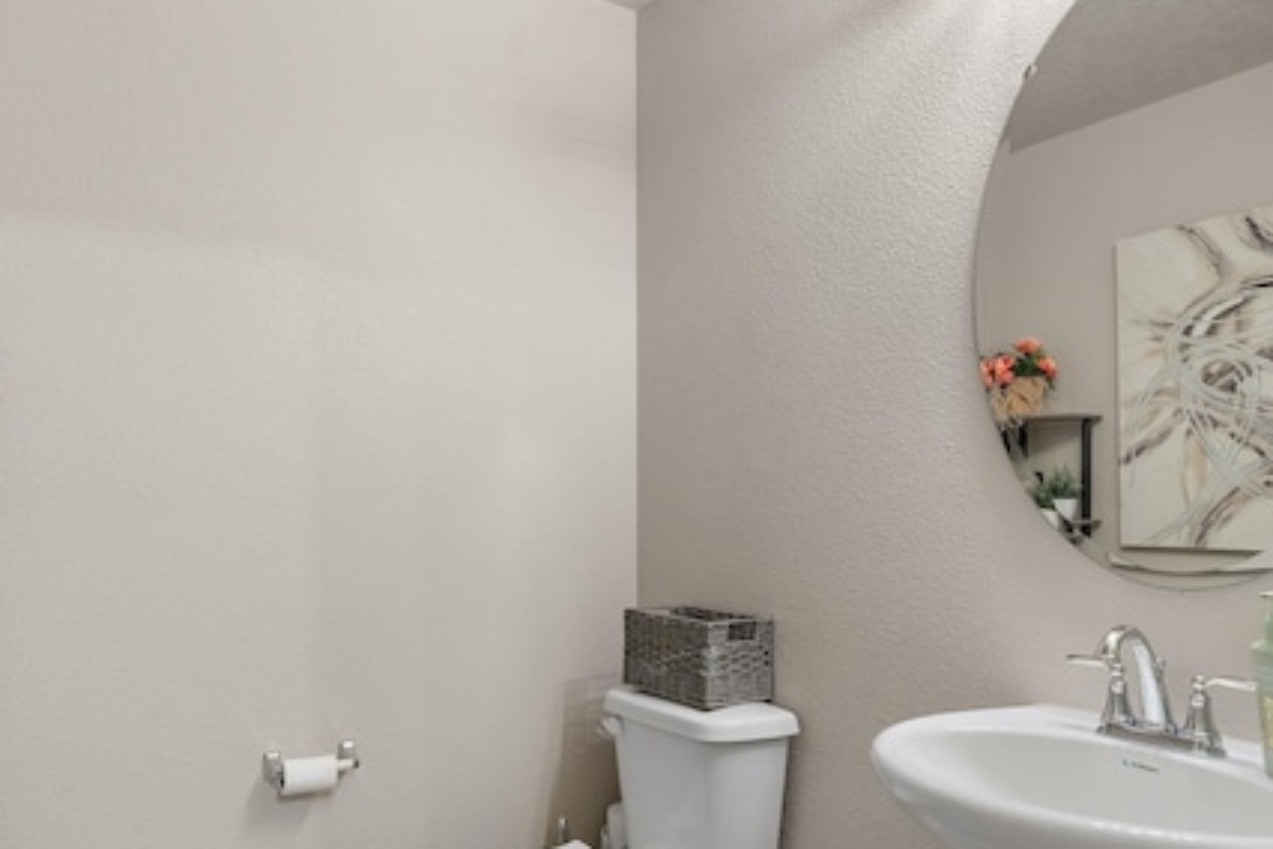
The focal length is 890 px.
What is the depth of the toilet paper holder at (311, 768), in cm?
189.4
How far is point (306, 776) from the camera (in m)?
1.865
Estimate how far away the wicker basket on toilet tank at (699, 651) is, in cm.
196.5
